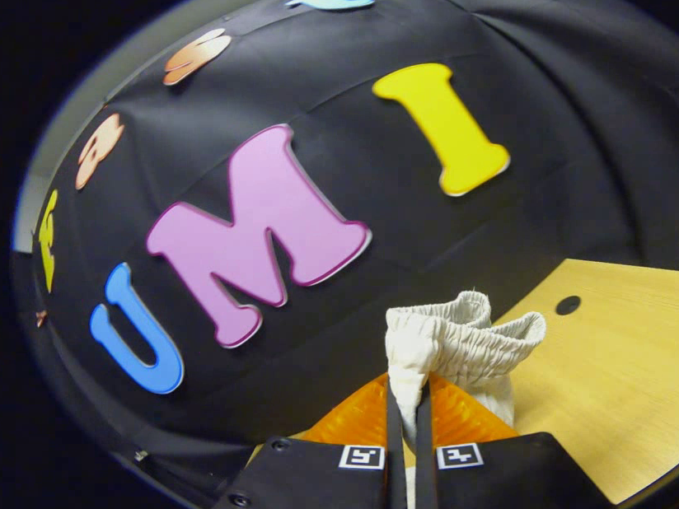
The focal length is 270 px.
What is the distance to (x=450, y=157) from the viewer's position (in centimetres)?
44.4

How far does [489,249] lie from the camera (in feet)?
1.54

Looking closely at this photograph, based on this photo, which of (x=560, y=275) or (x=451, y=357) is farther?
(x=560, y=275)

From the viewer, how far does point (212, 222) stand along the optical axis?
46.9 centimetres

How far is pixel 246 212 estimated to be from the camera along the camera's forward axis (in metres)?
0.46

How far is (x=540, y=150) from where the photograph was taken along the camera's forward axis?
17.11 inches

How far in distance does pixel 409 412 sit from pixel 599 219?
753 millimetres

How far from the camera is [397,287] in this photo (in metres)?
0.47

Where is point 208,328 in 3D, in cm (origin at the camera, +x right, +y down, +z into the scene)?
(-29.0, 17.2, 50.1)

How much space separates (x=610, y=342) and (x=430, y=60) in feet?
2.36

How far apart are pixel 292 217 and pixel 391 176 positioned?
19.5 cm

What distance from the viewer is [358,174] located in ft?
1.49

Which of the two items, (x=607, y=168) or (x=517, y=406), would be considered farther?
(x=607, y=168)

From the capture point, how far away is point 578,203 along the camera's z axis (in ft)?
1.45

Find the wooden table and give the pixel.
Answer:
(653, 369)

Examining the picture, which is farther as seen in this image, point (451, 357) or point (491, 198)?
point (491, 198)

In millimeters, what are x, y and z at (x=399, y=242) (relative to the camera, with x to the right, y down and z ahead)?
(107, -25, 465)

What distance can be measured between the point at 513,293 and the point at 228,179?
65.0cm
